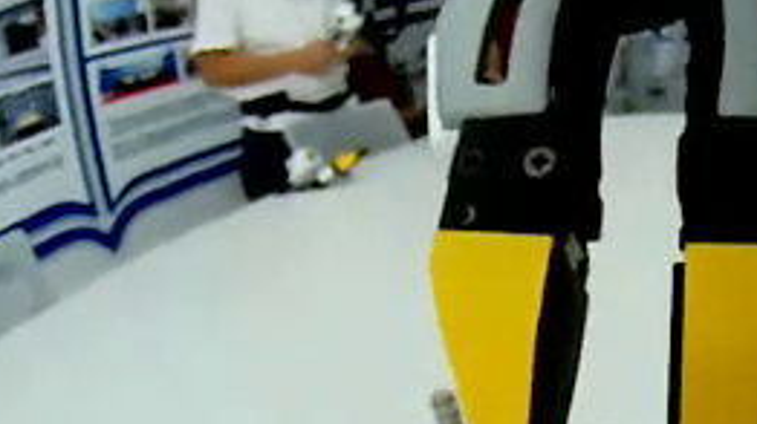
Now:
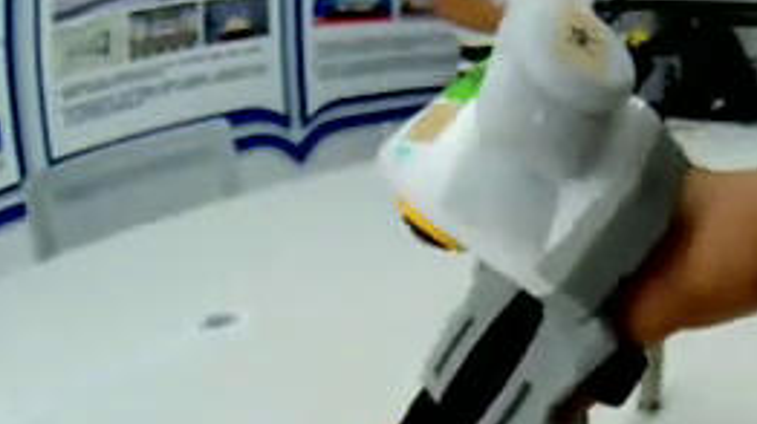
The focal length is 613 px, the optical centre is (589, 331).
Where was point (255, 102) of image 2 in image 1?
[60, 197]
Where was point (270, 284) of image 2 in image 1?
[79, 409]
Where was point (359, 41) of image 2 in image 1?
[150, 111]
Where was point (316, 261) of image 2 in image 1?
[120, 371]
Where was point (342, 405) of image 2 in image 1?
out of view
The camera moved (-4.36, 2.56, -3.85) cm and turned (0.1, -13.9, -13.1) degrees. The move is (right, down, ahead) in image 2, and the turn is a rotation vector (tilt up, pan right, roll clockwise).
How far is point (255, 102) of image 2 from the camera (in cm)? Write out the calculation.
Match in image 1: (60, 197)
Lens distortion: too large to triangulate
Depth ≈ 196.3 cm
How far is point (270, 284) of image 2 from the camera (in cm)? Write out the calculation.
Match in image 1: (79, 409)
Lens distortion: too large to triangulate
Depth ≈ 58.7 cm
